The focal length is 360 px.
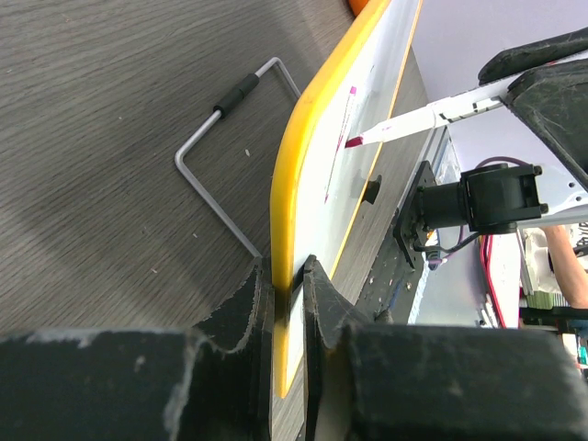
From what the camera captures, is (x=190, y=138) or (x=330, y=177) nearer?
(x=330, y=177)

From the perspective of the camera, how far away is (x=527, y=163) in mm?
731

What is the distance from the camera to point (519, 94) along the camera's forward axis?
0.429ft

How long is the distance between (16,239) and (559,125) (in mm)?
231

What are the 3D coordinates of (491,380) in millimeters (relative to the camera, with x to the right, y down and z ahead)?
(17, 14, 31)

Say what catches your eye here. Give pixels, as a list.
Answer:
- bent wire stand (194, 138)

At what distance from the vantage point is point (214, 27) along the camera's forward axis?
0.261 m

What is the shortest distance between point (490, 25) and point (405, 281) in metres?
0.465

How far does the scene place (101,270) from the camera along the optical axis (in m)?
0.177

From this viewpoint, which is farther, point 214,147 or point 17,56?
point 214,147

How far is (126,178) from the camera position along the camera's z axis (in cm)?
19.3

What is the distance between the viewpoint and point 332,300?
0.324 ft

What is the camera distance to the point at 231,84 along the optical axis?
0.873 feet

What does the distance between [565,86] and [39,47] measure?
22.5 cm

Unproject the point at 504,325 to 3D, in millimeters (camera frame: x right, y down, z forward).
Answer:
(497, 244, 845)

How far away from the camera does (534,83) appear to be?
12.8cm

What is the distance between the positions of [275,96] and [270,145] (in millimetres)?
47
